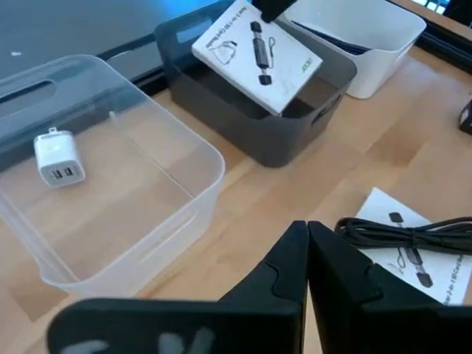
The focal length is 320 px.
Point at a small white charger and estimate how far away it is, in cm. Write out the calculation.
Location: (60, 167)
Edge pixels: (48, 131), (65, 185)
Size in pixels = sqrt((65 - 48)**2 + (185 - 131)**2) = 57 px
Physical size ~ 5.1 cm
Distance from the camera = focal length * physical size / size in pixels = 320 * 5.1 / 57 = 28.6 cm
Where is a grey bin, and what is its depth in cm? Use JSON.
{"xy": [271, 138], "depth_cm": 30.9}
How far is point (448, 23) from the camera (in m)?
0.634
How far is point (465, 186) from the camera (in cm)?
38.1
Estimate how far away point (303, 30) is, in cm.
39.3
